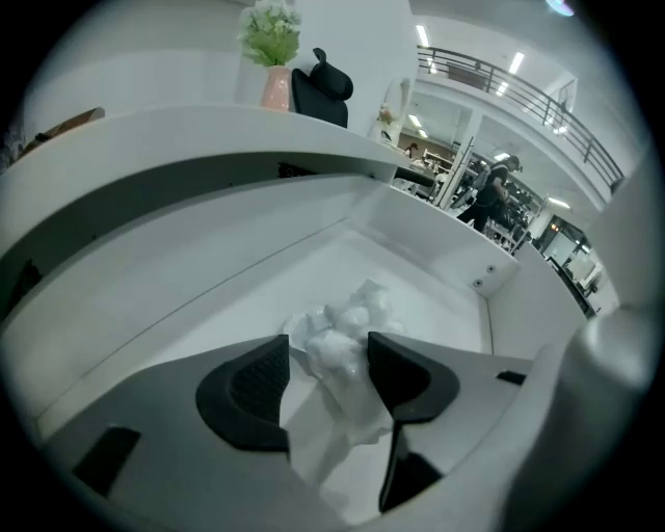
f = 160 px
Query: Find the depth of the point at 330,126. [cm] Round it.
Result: Estimated at 6 centimeters.
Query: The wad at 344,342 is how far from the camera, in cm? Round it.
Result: Estimated at 10 centimeters.
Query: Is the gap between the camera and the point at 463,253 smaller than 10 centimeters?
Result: No.
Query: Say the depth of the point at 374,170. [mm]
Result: Maybe 240 millimeters.
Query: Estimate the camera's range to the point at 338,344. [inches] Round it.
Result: About 4 inches from the camera.
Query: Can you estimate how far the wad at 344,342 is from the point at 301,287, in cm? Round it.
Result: About 6 centimeters apart.
